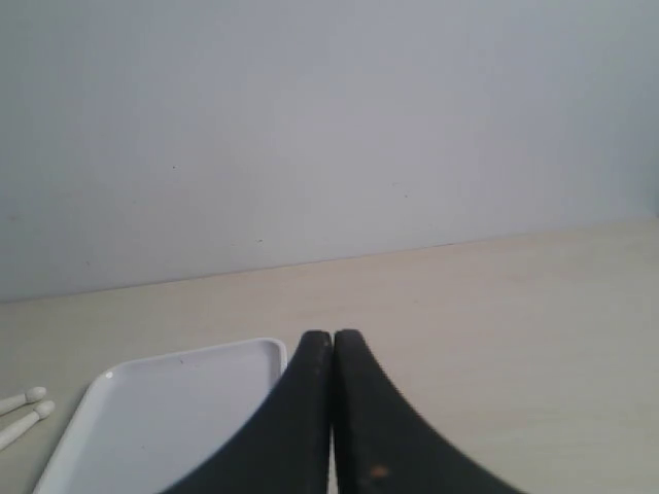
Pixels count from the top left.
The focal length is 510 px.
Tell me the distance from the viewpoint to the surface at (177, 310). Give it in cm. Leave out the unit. 63.2
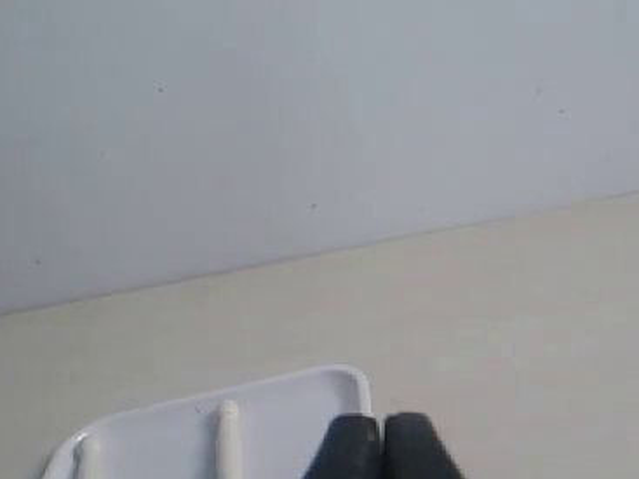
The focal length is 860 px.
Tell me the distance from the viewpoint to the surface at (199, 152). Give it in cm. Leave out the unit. 67.9
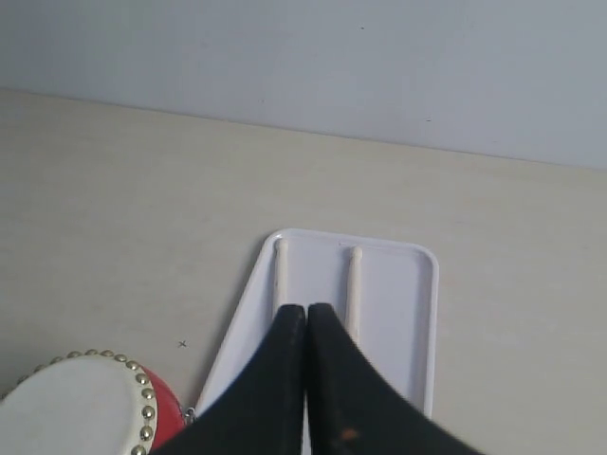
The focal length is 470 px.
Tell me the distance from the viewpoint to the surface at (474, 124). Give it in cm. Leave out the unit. 60.1
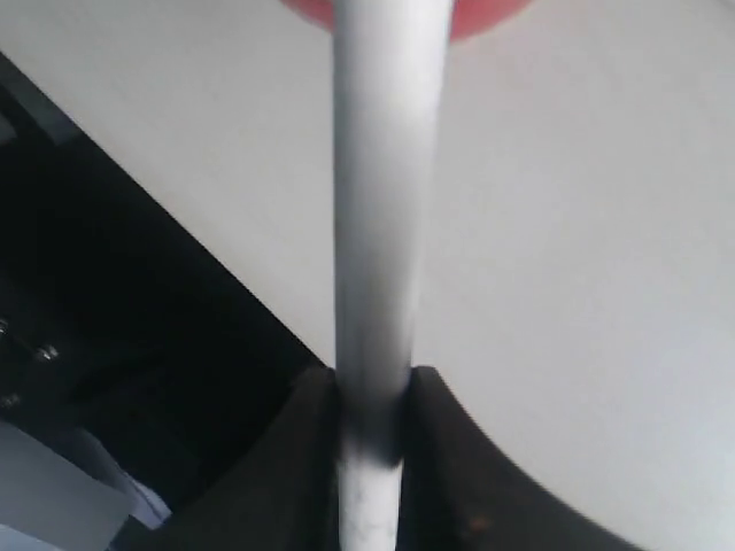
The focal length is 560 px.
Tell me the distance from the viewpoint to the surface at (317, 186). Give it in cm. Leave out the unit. 27.6
